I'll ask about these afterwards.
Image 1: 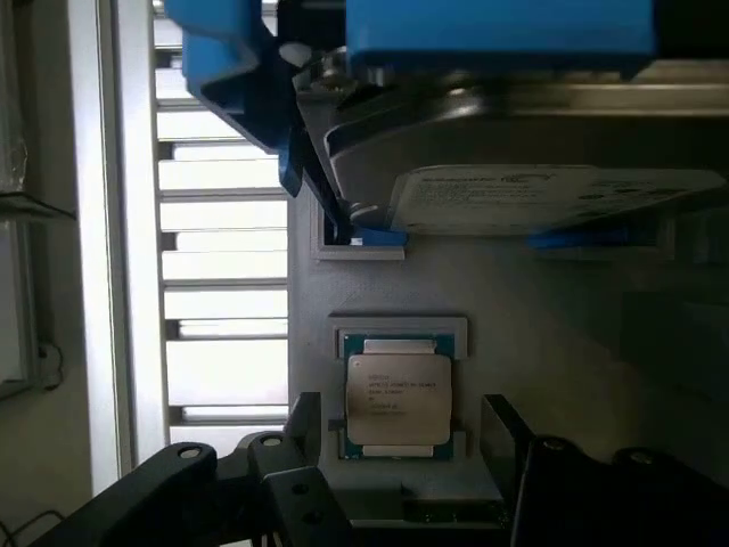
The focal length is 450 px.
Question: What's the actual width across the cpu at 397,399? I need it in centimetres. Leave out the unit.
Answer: 4.3

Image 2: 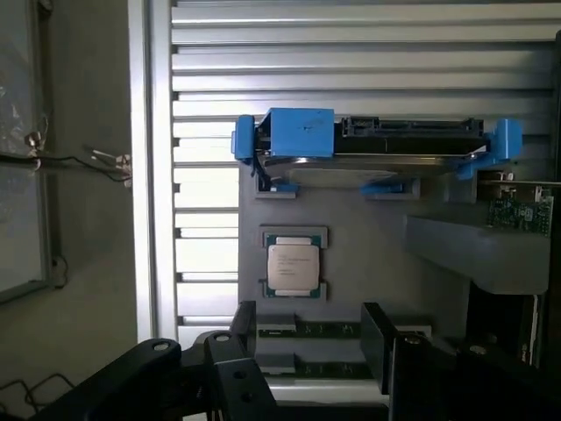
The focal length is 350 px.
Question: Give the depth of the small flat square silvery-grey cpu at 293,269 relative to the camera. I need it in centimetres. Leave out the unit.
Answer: 28.4

